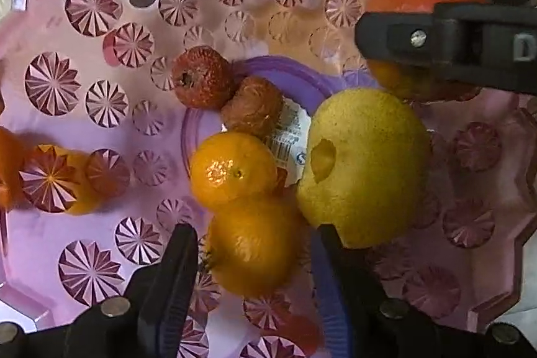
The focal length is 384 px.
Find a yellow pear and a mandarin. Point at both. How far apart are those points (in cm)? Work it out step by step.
Yellow pear: at (364, 166), depth: about 14.8 cm
Mandarin: at (252, 248), depth: about 15.2 cm
Gap in the image plane: about 5.5 cm
Depth gap = 15.2 - 14.8 = 0.4 cm
Total distance = sqrt(gap in the image plane^2 + depth gap^2) = sqrt(5.5^2 + 0.4^2) = 5.5 cm
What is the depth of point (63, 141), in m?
0.156
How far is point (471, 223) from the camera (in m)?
0.175
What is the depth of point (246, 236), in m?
0.154
